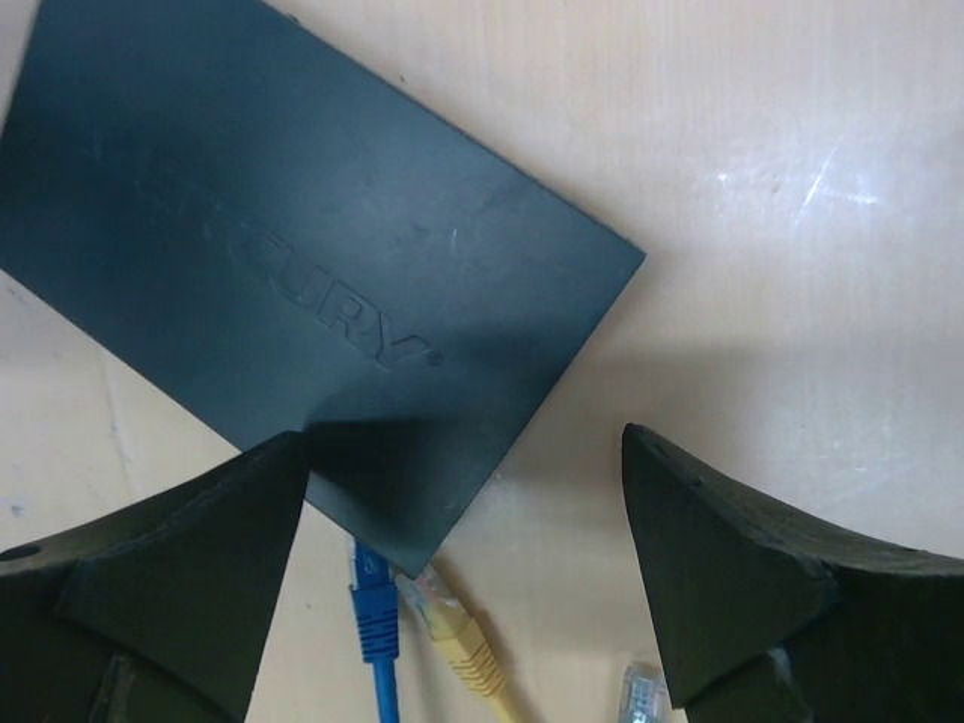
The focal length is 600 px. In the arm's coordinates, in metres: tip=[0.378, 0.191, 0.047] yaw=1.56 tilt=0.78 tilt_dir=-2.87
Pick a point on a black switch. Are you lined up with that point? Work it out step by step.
Black switch: at (302, 226)
Going straight down, the gripper lands at: (464, 442)
Offset right in the image ≈ -0.037 m
Offset up in the image ≈ 0.054 m
Image right, in the arm's axes = (cos(yaw), sin(yaw)) = (cos(1.56), sin(1.56)) = (0.011, 1.000)
Image up, in the arm's axes = (-sin(yaw), cos(yaw)) = (-1.000, 0.011)
Move = offset right × image right + offset up × image up = -0.037 × (0.011, 1.000) + 0.054 × (-1.000, 0.011) = (-0.054, -0.036) m
Goal = tip + move = (0.378, 0.191) + (-0.054, -0.036) = (0.324, 0.155) m
Distance to move = √((-0.054)² + (-0.036)²) = 0.065 m
Lined up (within 0.02 m)? 0.065 ≥ 0.02, so no
